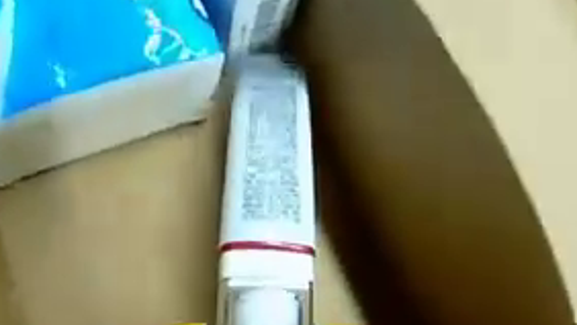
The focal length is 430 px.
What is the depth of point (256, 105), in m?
0.16
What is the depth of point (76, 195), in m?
0.16
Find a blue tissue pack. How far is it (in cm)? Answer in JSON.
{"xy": [80, 43], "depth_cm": 12.6}
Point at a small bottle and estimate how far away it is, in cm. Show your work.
Location: (267, 227)
Opposite edges: (222, 220), (314, 223)
Size in the image = sqrt((314 - 222)^2 + (223 - 220)^2) = 92 px
Physical size ≈ 2.7 cm
Distance = focal length * physical size / size in the image = 430 * 2.7 / 92 = 12.6 cm
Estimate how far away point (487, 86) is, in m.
0.11
